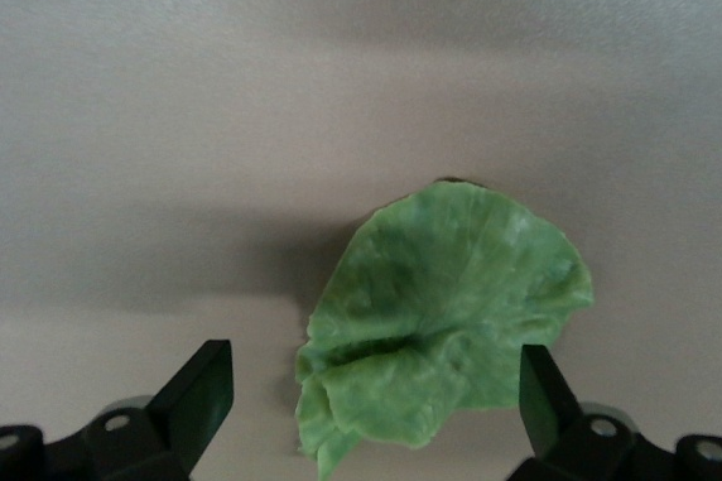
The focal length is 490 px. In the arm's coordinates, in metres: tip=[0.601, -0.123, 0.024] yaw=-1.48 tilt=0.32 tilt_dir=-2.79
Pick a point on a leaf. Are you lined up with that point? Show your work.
Leaf: pixel (442, 304)
Spot straight below the gripper: (375, 323)
Error right in the picture: about 0.026 m
Error up in the picture: about 0.007 m
Picture right, in the arm's axes = (cos(yaw), sin(yaw)) = (cos(-1.48), sin(-1.48)) = (0.091, -0.996)
Picture up, in the arm's axes = (-sin(yaw), cos(yaw)) = (0.996, 0.091)
Move = error right * picture right + error up * picture up = 0.026 * (0.091, -0.996) + 0.007 * (0.996, 0.091) = (0.009, -0.025) m
Goal = tip + move = (0.601, -0.123) + (0.009, -0.025) = (0.610, -0.148) m
Distance to move = sqrt(0.009^2 + (-0.025)^2) = 0.027 m
Lined up (within 0.02 m)? 0.027 >= 0.02, so no
